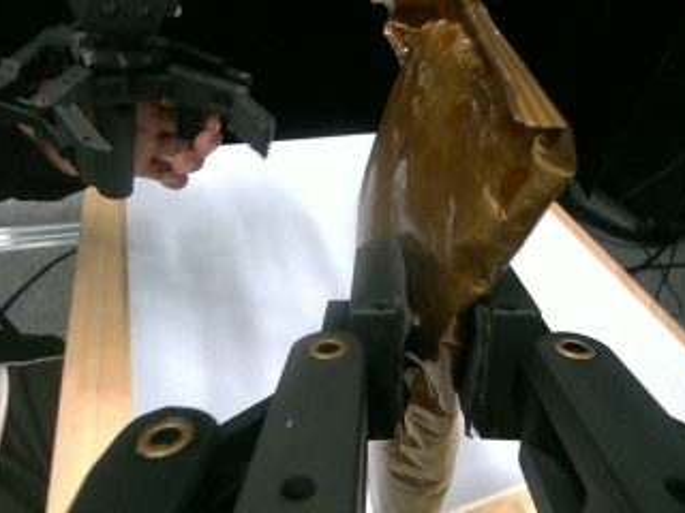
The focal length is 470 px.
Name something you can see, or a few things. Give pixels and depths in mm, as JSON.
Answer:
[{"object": "foil", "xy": [461, 161], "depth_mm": 74}]

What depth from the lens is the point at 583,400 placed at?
58 millimetres

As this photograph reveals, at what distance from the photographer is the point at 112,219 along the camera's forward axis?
21.36 inches

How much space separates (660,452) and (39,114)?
270 millimetres

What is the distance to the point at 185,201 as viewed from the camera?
545mm

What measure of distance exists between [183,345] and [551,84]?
60.17 inches

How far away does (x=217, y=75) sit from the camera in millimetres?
308

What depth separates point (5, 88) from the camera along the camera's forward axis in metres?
0.233

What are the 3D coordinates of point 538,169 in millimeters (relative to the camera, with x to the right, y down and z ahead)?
(26, -11, 59)

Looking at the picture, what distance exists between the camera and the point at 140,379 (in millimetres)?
377

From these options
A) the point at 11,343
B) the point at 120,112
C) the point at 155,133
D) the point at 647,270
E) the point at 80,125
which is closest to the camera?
the point at 80,125

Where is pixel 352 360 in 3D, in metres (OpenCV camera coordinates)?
(0.002, 0.016, 0.070)

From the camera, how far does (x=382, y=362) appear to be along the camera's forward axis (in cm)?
7.7

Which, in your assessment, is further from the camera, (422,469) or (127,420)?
(127,420)

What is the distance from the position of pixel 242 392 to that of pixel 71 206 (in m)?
1.435

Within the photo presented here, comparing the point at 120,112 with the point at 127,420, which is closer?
the point at 120,112

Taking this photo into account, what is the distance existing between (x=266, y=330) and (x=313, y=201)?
0.197 meters

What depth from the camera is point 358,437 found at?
5.5 cm
